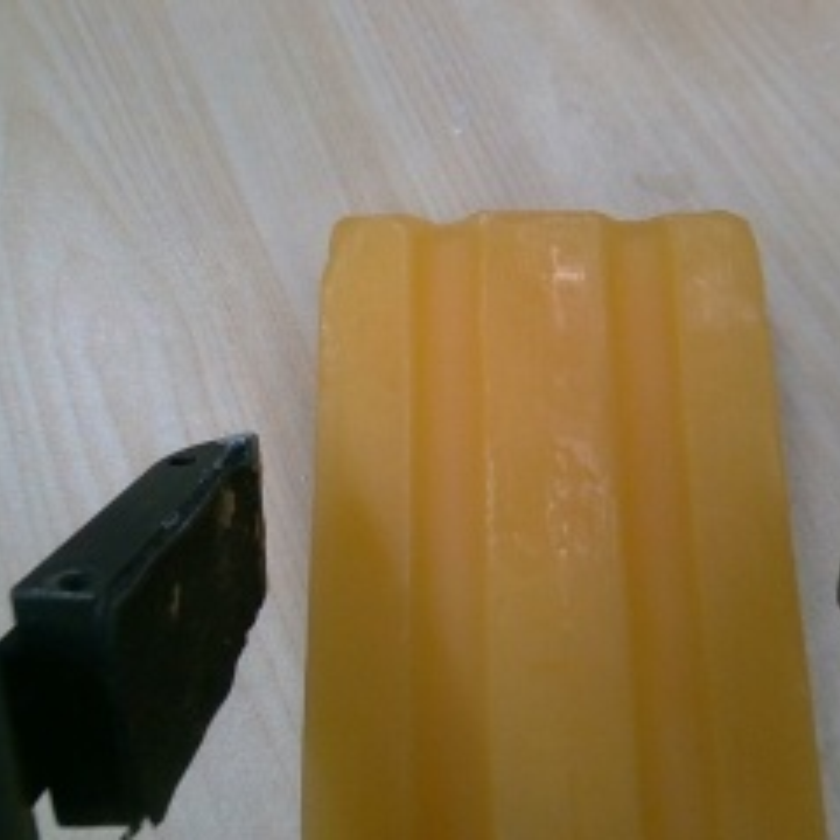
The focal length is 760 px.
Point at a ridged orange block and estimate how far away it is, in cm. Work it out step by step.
Location: (558, 684)
Edges: (316, 526), (785, 526)
Apparent size = 785 - 316 = 469 px
Actual size ≈ 7.1 cm
Distance = focal length × actual size / apparent size = 760 × 7.1 / 469 = 11.5 cm
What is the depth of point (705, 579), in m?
0.114
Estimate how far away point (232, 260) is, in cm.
15.5
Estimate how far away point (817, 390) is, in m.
0.148
